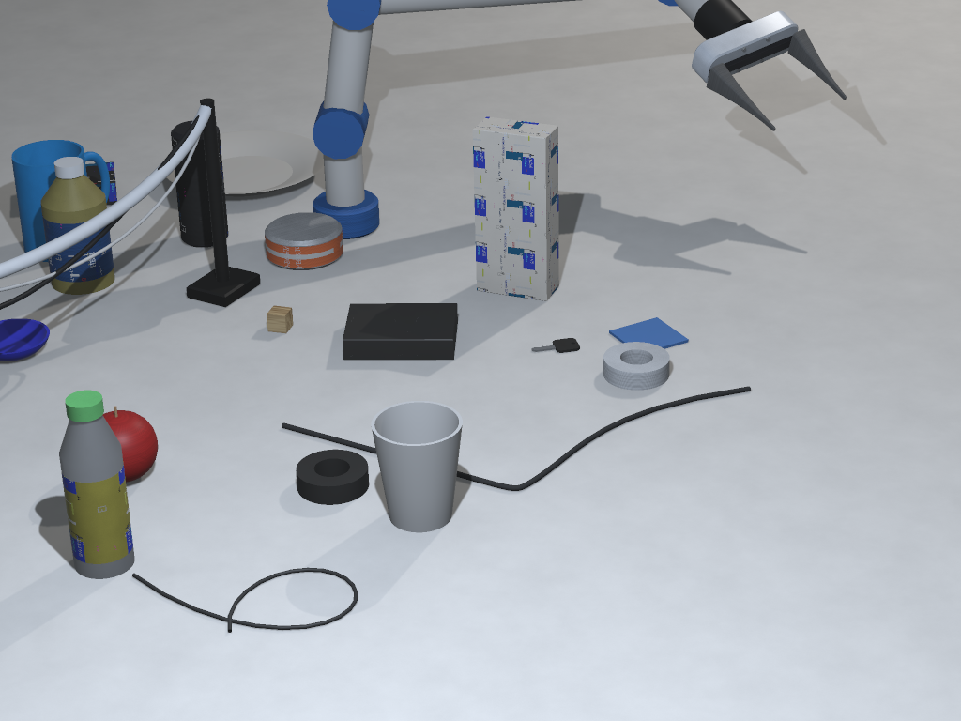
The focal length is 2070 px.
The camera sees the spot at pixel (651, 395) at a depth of 7 ft.
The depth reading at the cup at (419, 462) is 6 ft.
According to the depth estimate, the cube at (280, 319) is 7 ft from the camera.
